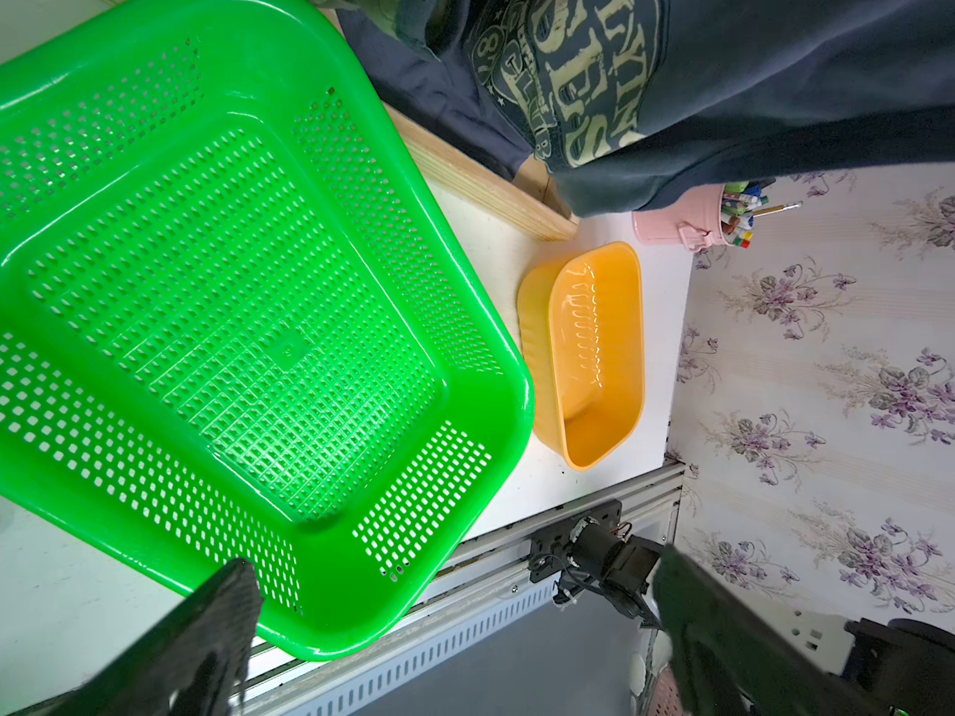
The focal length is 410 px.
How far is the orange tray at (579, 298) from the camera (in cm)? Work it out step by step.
Physical span ≈ 24.3 cm
Opposite edges: (575, 257), (599, 461)
Span in pixels = √((599 - 575)² + (461 - 257)²) = 205 px
Depth = focal length × physical span / span in pixels = 410 × 24.3 / 205 = 48.6 cm
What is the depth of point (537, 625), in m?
0.609
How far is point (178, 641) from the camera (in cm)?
6.9
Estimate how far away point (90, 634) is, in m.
0.295
